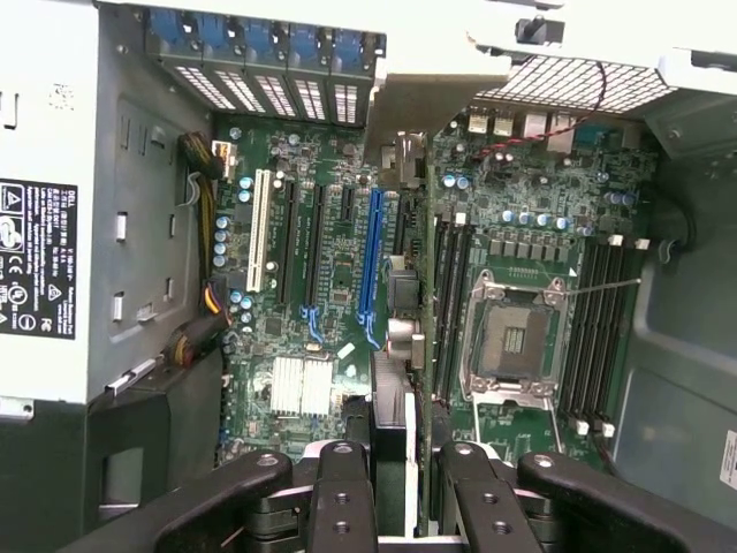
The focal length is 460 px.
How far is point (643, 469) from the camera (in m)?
0.324
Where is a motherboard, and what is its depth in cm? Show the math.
Location: (531, 218)
Endpoints: (227, 285), (633, 289)
Apparent size = √((633 − 227)² + (289 − 285)²) = 406 px
True size ≈ 30.7 cm
Depth = focal length × true size / apparent size = 460 × 30.7 / 406 = 34.8 cm
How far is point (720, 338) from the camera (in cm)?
27.1
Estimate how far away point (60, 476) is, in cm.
19.7
